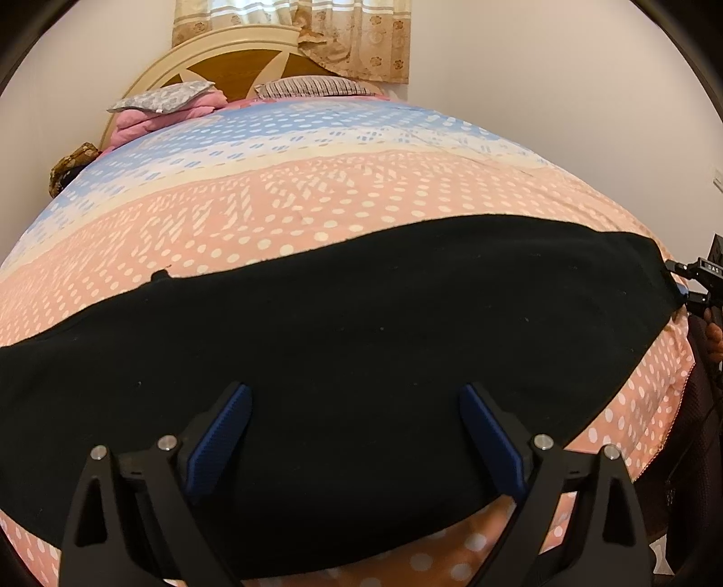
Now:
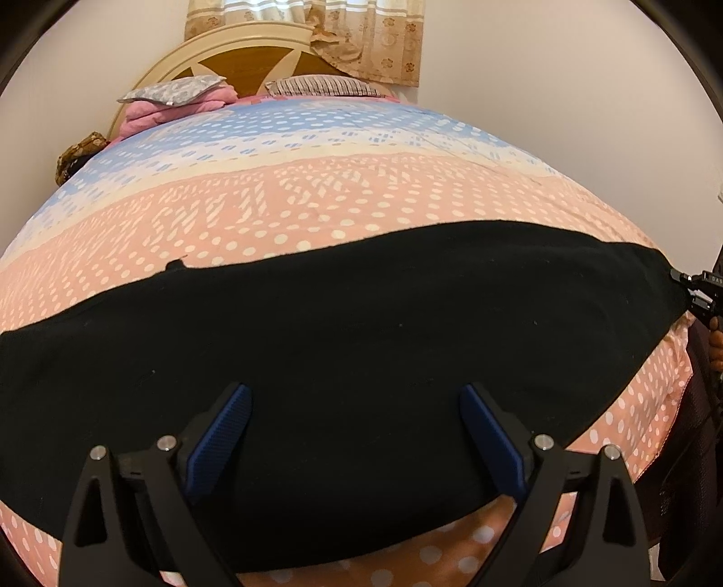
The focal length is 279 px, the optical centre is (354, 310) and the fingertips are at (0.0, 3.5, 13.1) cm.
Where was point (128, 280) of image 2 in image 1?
[116, 291]
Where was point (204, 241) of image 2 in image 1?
[190, 250]
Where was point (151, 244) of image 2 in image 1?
[139, 255]
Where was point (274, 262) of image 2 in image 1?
[257, 267]
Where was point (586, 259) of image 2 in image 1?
[580, 251]
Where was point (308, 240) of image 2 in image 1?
[291, 244]
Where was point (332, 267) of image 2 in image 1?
[321, 270]
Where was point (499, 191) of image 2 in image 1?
[488, 184]
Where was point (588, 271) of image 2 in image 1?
[582, 263]
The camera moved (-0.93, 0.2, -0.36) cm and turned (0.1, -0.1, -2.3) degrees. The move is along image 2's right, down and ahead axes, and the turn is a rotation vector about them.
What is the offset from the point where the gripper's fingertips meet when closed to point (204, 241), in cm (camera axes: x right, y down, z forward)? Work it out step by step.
In image 1: (190, 250)
Lens distortion: too large to triangulate
Depth by eye: about 20.4 cm
Right of the camera: about -12.5 cm
Down from the camera: about -5.7 cm
Offset = (right, down, depth) - fingertips = (-12.5, -5.7, 20.4) - (0.0, 3.5, 13.1) = (-12.5, -9.2, 7.3) cm
Would the fingertips close on that exact spot? no
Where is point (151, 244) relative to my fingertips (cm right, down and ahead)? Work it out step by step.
In image 1: (139, 255)
Lens distortion: too large to triangulate
Depth by eye: about 20.2 cm
Right of the camera: about -18.8 cm
Down from the camera: about -6.0 cm
Offset = (right, down, depth) - fingertips = (-18.8, -6.0, 20.2) - (0.0, 3.5, 13.1) = (-18.8, -9.5, 7.1) cm
Would the fingertips close on that exact spot? no
